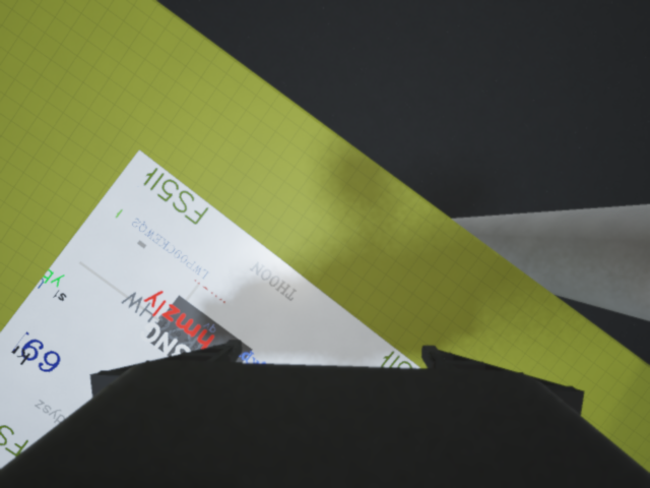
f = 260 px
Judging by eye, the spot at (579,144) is 0.89 m from the camera.
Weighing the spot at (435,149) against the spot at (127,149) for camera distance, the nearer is the spot at (127,149).
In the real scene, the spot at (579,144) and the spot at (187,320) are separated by 1.25 m, point to point.
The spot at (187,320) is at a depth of 0.15 m.
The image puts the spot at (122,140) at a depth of 0.15 m.
